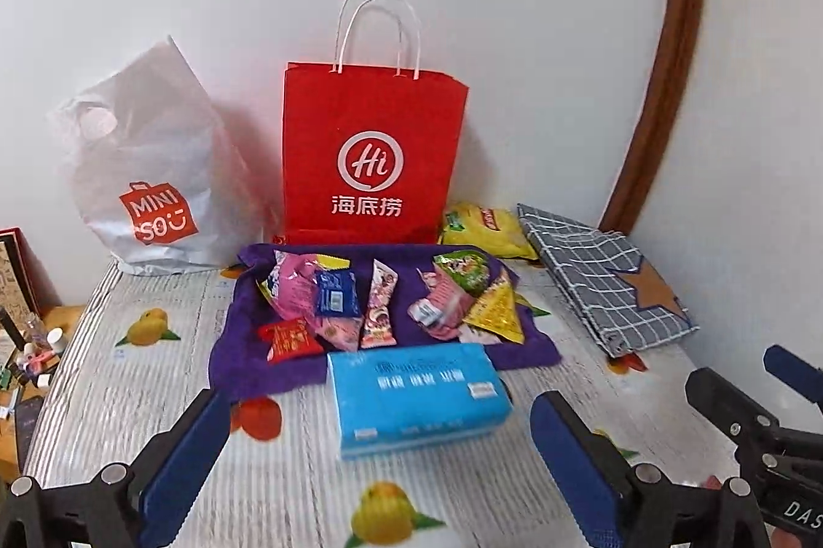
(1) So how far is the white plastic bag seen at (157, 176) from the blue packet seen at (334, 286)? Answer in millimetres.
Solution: 248 mm
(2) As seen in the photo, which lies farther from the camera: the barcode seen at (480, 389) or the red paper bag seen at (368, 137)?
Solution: the red paper bag
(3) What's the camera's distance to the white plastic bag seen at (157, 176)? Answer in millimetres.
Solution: 369 mm
